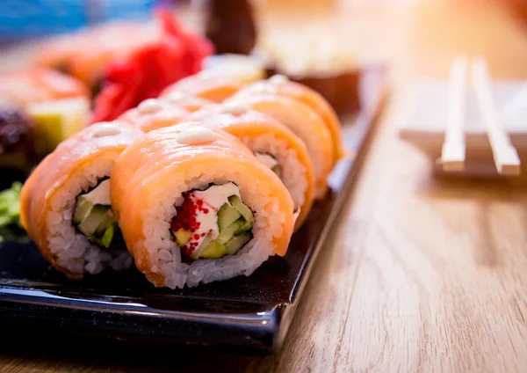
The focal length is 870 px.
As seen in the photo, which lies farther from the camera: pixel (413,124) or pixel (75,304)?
pixel (413,124)
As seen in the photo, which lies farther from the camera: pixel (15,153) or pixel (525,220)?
pixel (15,153)
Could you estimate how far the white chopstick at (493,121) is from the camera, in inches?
20.7 inches
